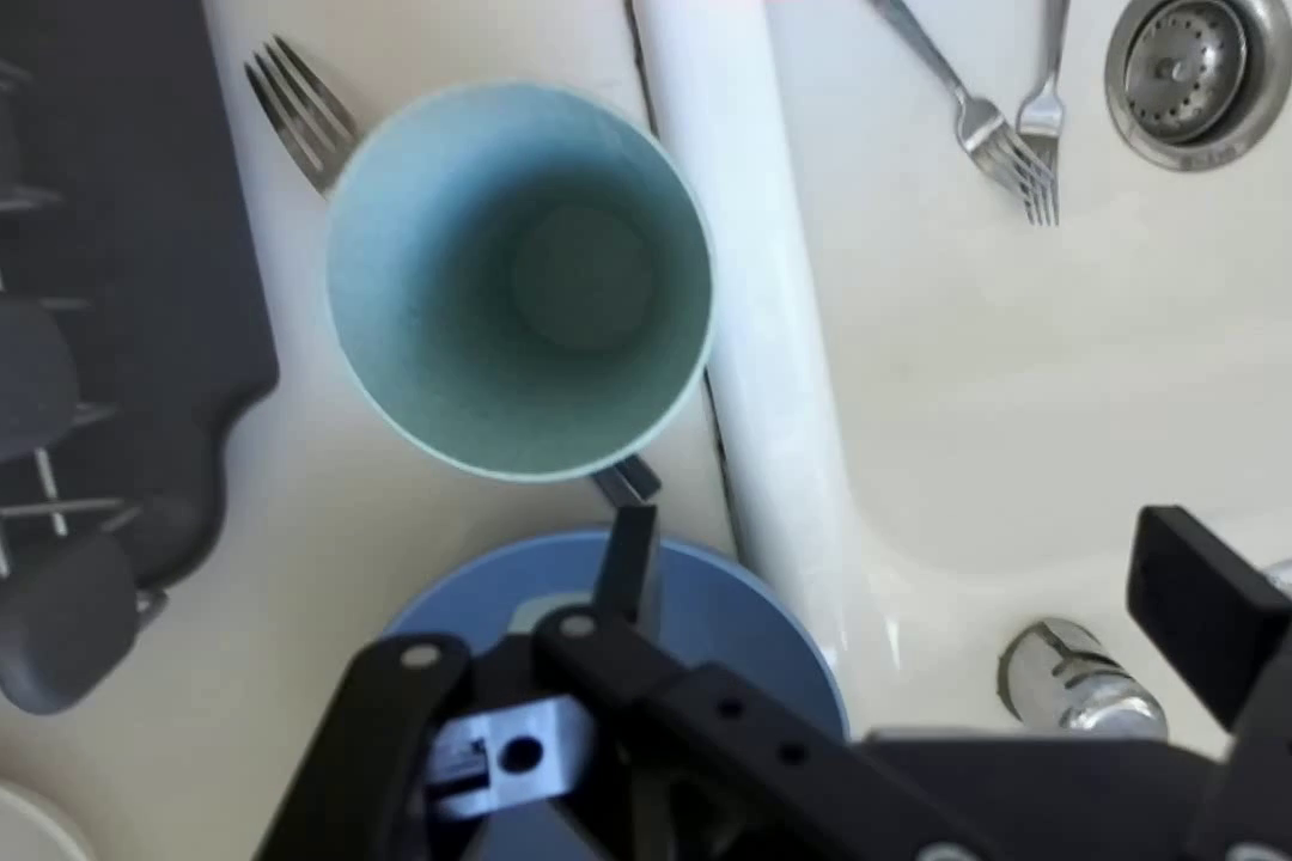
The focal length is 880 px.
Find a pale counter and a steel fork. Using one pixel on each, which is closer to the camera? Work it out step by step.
Pale counter: pixel (304, 573), depth ≈ 33.5 cm
Steel fork: pixel (325, 154), depth ≈ 29.6 cm
Comparison: 29.6 < 33.5
Answer: steel fork
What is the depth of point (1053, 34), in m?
0.490
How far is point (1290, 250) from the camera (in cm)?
52.3
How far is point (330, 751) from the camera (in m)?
0.091
